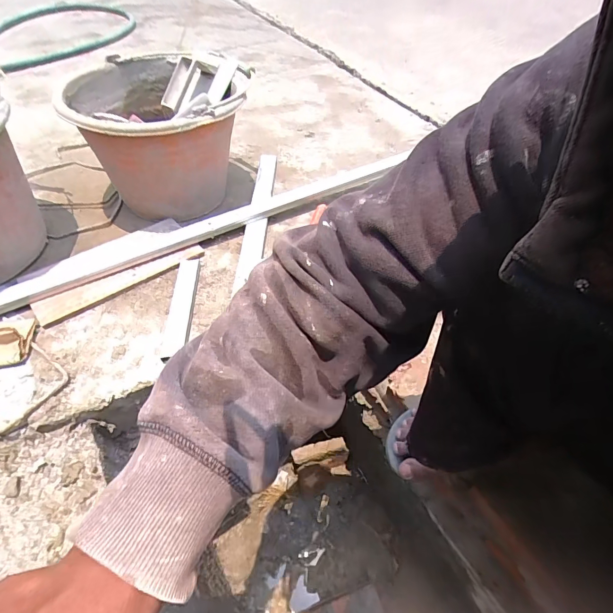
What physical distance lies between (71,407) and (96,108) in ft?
1.609

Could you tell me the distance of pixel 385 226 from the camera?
0.218 metres

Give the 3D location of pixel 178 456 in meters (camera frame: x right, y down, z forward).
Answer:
(-0.069, 0.081, 0.201)

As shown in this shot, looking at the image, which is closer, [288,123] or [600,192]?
[600,192]

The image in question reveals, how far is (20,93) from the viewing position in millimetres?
936

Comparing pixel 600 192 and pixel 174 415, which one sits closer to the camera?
pixel 600 192

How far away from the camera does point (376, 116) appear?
1.009 metres

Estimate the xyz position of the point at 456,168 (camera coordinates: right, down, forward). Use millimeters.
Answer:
(82, -75, 202)

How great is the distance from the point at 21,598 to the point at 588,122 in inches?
11.89

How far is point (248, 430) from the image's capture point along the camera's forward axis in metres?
0.216

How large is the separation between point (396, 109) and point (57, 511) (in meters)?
1.130

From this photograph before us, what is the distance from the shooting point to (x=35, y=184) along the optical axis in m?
0.704

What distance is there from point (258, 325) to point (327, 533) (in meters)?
0.828

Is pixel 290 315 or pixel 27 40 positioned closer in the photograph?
pixel 290 315

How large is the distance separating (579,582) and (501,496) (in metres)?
0.114

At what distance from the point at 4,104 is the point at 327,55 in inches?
44.69

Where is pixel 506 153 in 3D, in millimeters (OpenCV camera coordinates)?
(97, -74, 181)

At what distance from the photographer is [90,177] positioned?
0.747m

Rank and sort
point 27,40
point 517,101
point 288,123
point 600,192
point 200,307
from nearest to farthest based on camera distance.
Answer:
point 600,192 < point 517,101 < point 200,307 < point 288,123 < point 27,40

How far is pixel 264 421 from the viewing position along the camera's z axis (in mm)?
218

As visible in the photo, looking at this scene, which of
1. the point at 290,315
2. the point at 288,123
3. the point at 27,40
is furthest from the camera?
the point at 27,40

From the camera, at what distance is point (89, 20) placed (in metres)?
1.336

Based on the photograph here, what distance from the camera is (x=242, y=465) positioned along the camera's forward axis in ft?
0.675
